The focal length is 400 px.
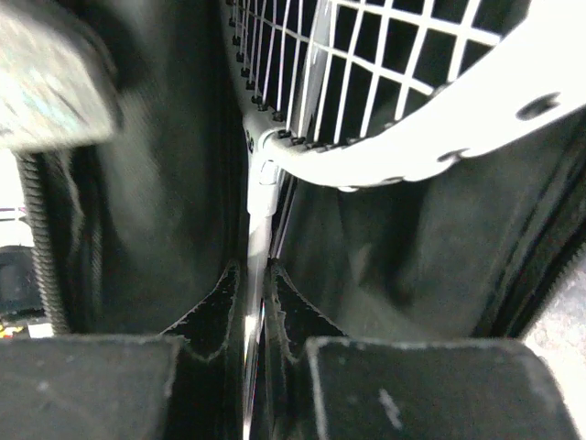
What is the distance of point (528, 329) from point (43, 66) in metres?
0.200

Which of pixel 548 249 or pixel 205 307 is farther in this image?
pixel 548 249

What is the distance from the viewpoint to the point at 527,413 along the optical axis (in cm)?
3.2

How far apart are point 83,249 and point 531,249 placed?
16.6cm

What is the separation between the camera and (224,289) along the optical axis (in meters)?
0.107

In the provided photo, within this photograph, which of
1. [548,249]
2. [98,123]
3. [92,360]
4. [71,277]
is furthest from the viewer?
[548,249]

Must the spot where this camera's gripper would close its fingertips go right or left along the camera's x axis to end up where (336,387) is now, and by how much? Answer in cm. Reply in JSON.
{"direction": "right", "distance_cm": 1.7}

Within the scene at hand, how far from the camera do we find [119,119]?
5.4cm

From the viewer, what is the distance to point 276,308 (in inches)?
3.77

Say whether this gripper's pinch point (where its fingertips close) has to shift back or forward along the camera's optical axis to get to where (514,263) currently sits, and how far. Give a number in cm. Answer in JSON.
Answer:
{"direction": "forward", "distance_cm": 2.3}

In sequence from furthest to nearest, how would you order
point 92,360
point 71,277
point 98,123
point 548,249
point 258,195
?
point 548,249 > point 258,195 > point 71,277 > point 98,123 > point 92,360

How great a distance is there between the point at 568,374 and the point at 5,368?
7.97 inches

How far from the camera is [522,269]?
0.171 metres

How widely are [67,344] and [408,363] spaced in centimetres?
2.9

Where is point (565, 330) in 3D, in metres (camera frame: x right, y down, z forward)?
(0.111, 0.045, 0.171)

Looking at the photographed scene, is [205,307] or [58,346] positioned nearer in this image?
[58,346]

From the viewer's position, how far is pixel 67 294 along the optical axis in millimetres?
94

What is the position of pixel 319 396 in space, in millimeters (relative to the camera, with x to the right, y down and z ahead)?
(2, 15, 33)

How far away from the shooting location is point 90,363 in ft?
0.104

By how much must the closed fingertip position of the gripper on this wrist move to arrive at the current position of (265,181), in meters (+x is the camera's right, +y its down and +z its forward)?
(0.006, -0.028, -0.037)

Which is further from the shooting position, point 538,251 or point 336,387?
point 538,251

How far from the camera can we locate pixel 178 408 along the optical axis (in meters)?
0.038

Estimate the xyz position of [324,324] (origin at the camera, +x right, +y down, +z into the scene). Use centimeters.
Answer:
(0.7, 2.3, 8.7)

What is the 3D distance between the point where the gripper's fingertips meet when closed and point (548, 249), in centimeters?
11.8

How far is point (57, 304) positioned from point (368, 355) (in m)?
0.089

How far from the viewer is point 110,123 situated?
0.052 metres

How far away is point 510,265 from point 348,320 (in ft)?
0.297
